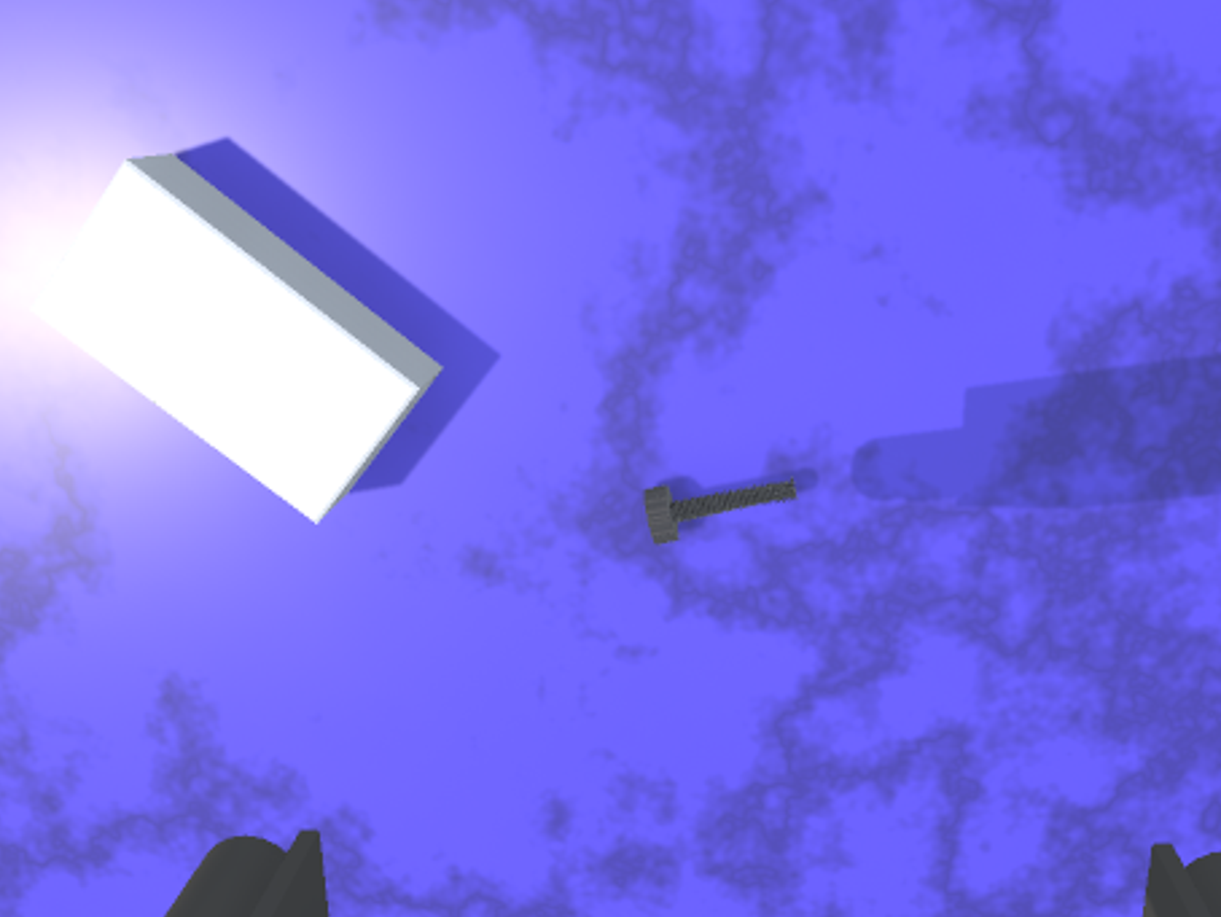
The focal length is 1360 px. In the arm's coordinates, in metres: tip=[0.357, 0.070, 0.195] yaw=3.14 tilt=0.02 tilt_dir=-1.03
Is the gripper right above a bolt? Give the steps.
Bolt: at (684, 509)
Where the gripper would land: (743, 530)
Error right in the picture ≈ -0.013 m
Error up in the picture ≈ 0.007 m
Picture right, in the arm's axes = (cos(yaw), sin(yaw)) = (cos(3.14), sin(3.14)) = (-1.000, 0.002)
Picture up, in the arm's axes = (-sin(yaw), cos(yaw)) = (-0.002, -1.000)
Move = error right * picture right + error up * picture up = -0.013 * (-1.000, 0.002) + 0.007 * (-0.002, -1.000) = (0.013, -0.007) m
Target = tip + move = (0.357, 0.070) + (0.013, -0.007) = (0.370, 0.063) m
Length of the move = sqrt(0.013^2 + (-0.007)^2) = 0.015 m
Lined up (within 0.02 m)? 0.015 < 0.02, so yes
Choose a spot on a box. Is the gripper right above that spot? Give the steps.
Box: at (235, 334)
Where the gripper would land: (743, 530)
Error right in the picture ≈ -0.098 m
Error up in the picture ≈ 0.046 m
Picture right, in the arm's axes = (cos(yaw), sin(yaw)) = (cos(3.14), sin(3.14)) = (-1.000, 0.002)
Picture up, in the arm's axes = (-sin(yaw), cos(yaw)) = (-0.002, -1.000)
Move = error right * picture right + error up * picture up = -0.098 * (-1.000, 0.002) + 0.046 * (-0.002, -1.000) = (0.098, -0.046) m
Target = tip + move = (0.357, 0.070) + (0.098, -0.046) = (0.455, 0.024) m
Length of the move = sqrt(0.098^2 + (-0.046)^2) = 0.108 m
Lined up (within 0.02 m)? 0.108 >= 0.02, so no
